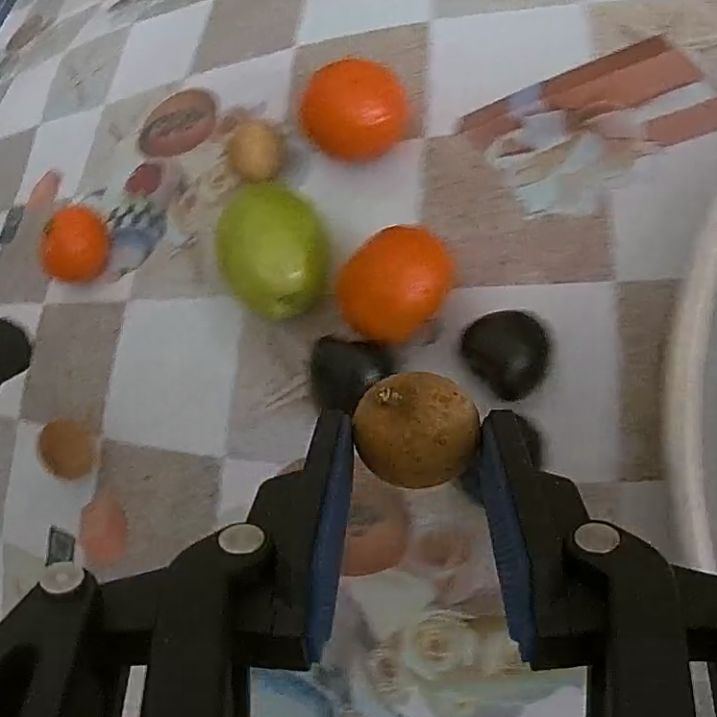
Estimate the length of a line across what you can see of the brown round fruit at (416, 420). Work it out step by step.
Actual span ≈ 2.4 cm
Edge pixels: (416, 372), (416, 488)
Span in pixels = 488 - 372 = 116 px
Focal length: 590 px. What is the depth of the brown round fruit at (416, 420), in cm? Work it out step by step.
Distance from the camera = focal length × actual span / span in pixels = 590 × 2.4 / 116 = 12.2 cm
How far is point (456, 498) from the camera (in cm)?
16.7
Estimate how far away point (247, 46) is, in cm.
27.4
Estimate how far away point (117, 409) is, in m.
0.220
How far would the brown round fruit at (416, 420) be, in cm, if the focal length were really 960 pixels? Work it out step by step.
Distance from the camera = focal length × actual span / span in pixels = 960 × 2.4 / 116 = 19.9 cm
